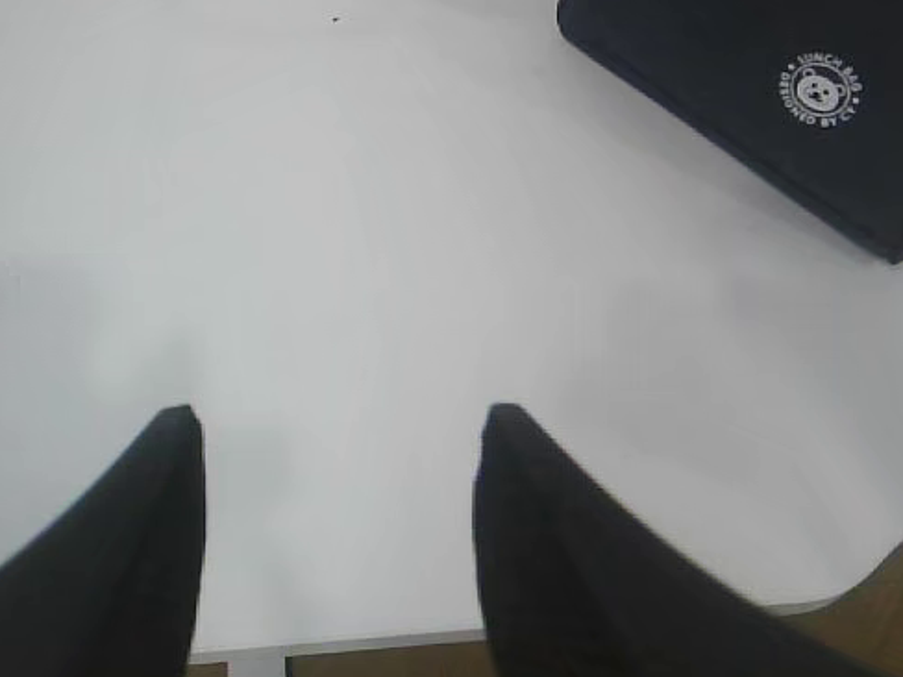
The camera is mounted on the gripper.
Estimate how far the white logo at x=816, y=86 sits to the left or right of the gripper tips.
Right: 18.7 centimetres.
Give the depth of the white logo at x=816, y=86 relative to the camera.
35.5 centimetres.
